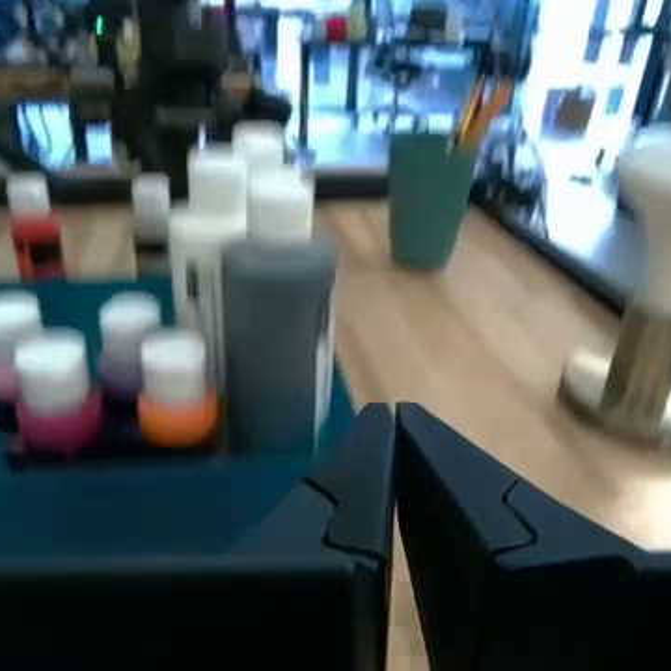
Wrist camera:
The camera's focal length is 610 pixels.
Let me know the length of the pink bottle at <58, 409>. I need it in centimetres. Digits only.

5.2

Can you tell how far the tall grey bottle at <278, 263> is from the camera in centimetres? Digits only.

24.0

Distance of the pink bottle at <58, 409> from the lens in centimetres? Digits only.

24.4

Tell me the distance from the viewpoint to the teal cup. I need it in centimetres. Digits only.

53.1

